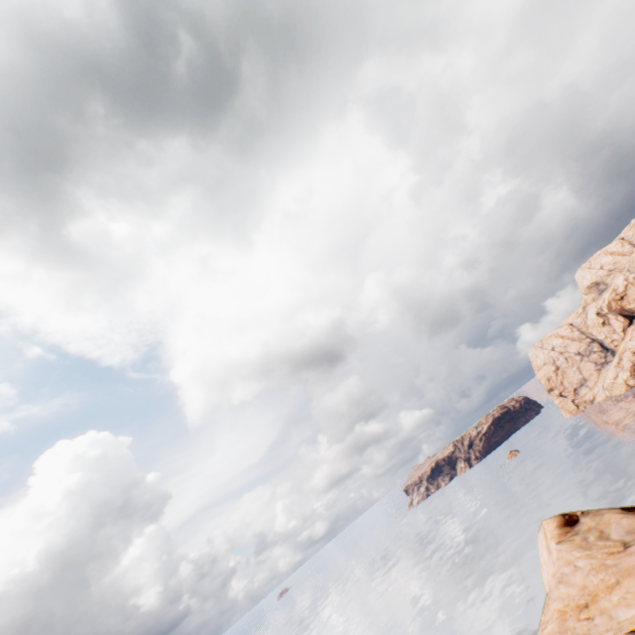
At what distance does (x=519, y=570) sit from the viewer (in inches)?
2315

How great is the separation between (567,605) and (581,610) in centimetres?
77

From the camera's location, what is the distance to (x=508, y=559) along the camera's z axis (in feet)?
213

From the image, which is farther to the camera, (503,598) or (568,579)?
(503,598)

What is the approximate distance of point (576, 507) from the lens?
63531mm

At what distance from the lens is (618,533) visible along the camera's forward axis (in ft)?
46.8

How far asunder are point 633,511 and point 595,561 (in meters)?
5.76

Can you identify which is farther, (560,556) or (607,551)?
(560,556)

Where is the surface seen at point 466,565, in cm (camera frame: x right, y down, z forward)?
(3568, 5916, 7588)

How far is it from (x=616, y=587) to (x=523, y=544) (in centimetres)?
7302

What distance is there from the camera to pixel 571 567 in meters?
14.0

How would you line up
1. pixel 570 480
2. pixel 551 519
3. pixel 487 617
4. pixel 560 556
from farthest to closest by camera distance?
pixel 570 480 → pixel 487 617 → pixel 551 519 → pixel 560 556

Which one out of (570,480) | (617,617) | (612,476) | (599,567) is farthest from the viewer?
(570,480)

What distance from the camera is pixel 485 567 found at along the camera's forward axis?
6869 cm

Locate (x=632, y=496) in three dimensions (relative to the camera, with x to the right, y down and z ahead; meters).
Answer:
(53.67, 30.51, 54.09)

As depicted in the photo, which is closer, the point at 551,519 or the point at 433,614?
the point at 551,519

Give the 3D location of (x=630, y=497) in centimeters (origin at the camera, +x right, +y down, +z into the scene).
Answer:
(5346, 3075, 5422)

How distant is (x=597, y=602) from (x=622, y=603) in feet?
3.60

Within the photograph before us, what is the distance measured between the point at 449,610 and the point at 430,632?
557cm

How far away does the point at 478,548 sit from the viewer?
79.2 meters

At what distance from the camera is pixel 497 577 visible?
61.7 meters

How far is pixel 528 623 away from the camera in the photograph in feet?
150

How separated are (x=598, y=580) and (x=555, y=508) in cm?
7693
